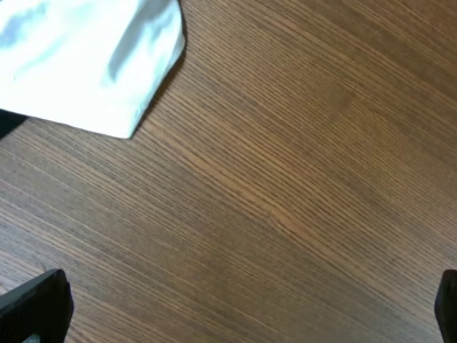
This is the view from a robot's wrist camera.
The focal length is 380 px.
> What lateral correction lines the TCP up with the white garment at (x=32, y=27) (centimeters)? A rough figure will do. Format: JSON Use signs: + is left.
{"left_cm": 11}
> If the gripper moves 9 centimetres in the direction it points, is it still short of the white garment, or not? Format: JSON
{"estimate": true}
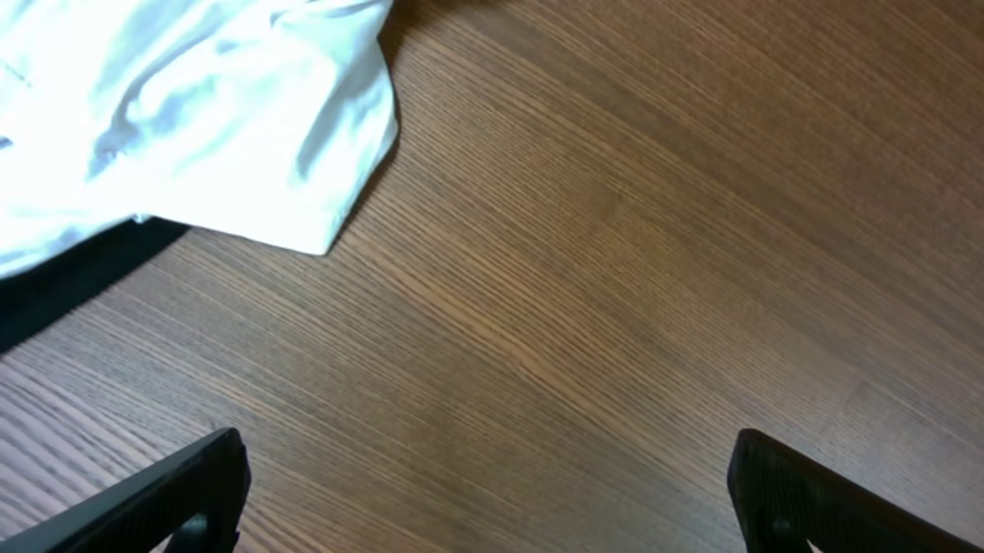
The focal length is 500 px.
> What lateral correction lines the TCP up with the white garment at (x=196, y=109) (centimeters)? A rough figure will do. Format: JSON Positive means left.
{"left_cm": 11}
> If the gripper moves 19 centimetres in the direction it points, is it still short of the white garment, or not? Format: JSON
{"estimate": false}
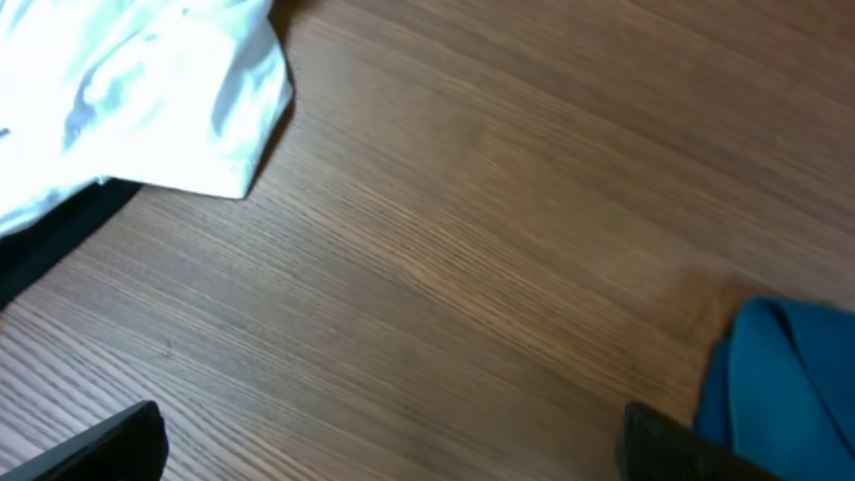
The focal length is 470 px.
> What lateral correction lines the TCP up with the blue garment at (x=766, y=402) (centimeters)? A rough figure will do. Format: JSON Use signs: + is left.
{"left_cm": -19}
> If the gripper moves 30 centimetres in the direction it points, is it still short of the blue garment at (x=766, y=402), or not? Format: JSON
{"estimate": false}
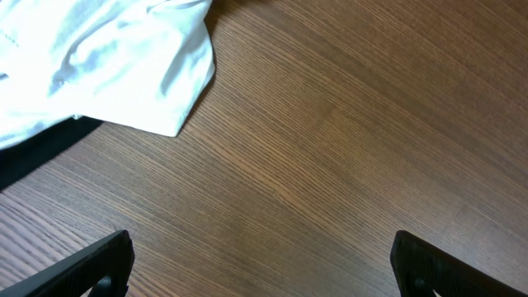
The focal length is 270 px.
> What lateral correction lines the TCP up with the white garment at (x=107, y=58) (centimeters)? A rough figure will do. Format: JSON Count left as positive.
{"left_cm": 11}
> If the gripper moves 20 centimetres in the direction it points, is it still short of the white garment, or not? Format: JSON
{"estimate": false}
